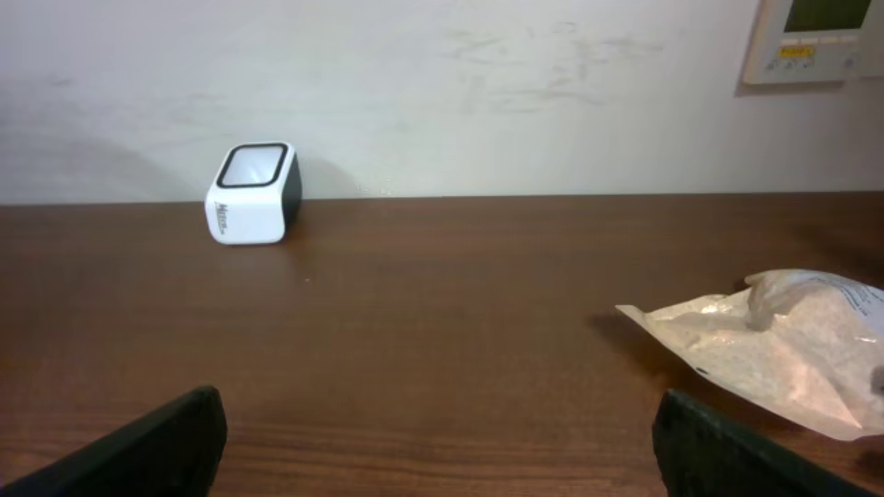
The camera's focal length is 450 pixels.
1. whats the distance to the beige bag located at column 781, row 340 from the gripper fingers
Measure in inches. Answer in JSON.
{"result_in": 12.2}
